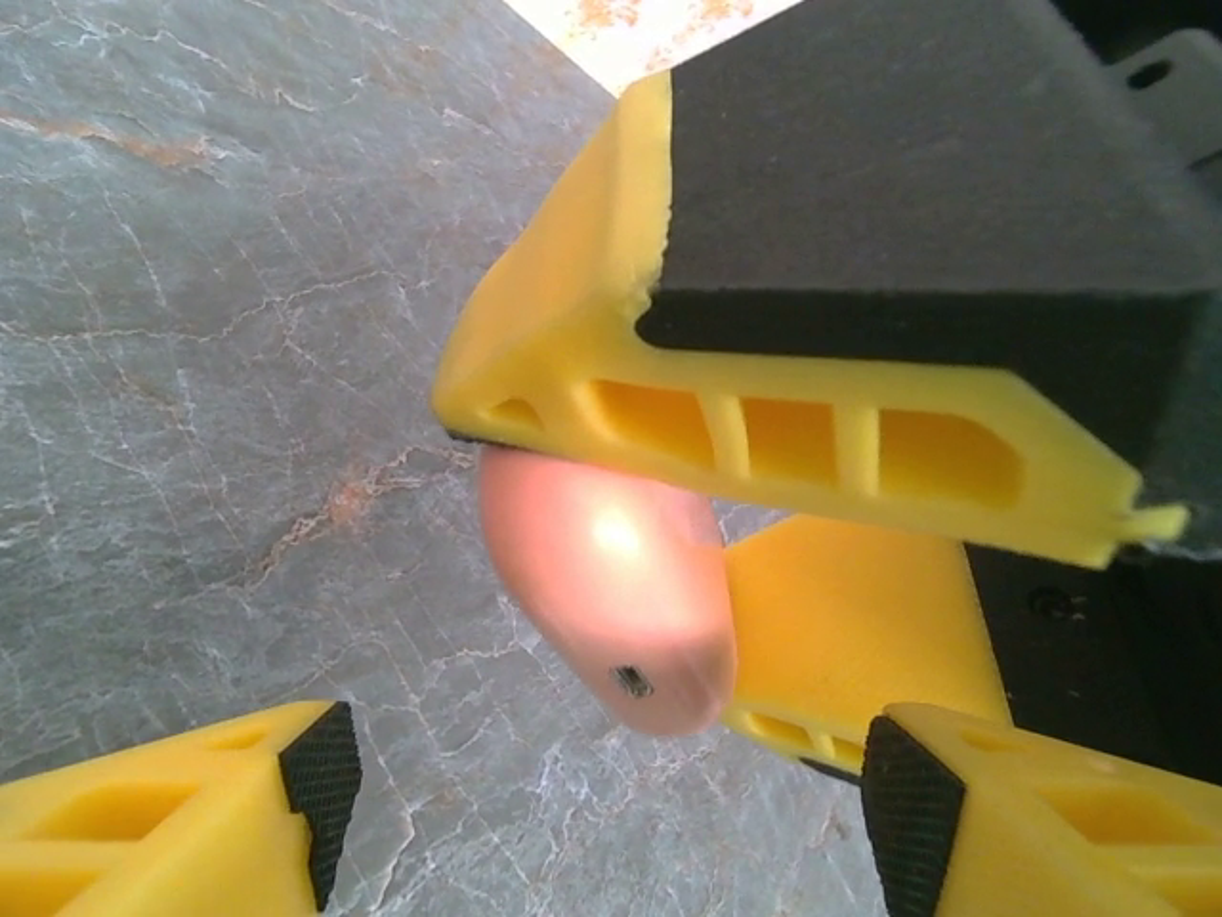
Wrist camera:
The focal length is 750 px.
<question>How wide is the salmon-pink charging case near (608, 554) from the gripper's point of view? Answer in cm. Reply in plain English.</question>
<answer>About 2.6 centimetres across.</answer>
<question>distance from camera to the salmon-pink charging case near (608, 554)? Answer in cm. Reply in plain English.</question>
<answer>Roughly 7.6 centimetres.</answer>
